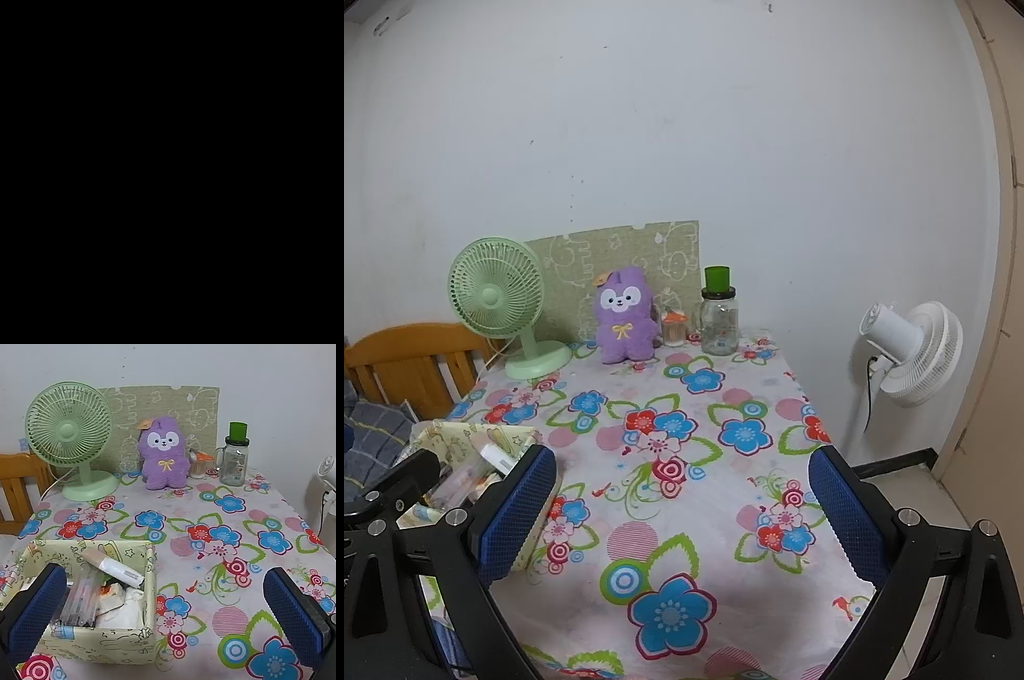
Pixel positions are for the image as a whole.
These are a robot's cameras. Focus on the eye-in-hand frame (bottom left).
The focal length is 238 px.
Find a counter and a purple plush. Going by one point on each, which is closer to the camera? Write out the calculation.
Counter: pixel (238, 521), depth ≈ 54.7 cm
Purple plush: pixel (163, 455), depth ≈ 66.9 cm
Comparison: 54.7 < 66.9
Closer: counter
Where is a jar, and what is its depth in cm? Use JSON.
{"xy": [235, 459], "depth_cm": 67.1}
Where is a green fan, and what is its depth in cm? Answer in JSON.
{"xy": [70, 432], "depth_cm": 50.2}
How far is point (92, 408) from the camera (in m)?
0.504
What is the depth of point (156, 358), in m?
0.637
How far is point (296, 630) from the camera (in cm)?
7.0
